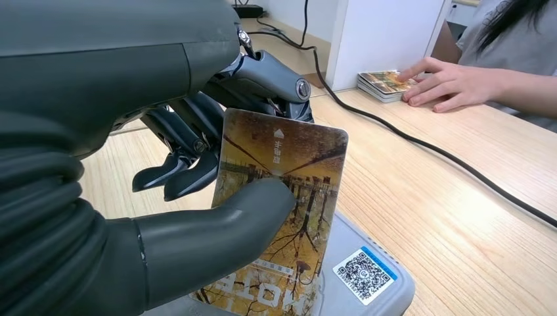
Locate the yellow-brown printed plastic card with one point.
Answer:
(307, 201)

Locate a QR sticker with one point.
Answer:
(368, 280)

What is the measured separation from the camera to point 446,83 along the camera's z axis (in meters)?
0.328

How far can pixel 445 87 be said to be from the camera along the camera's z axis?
0.327 meters
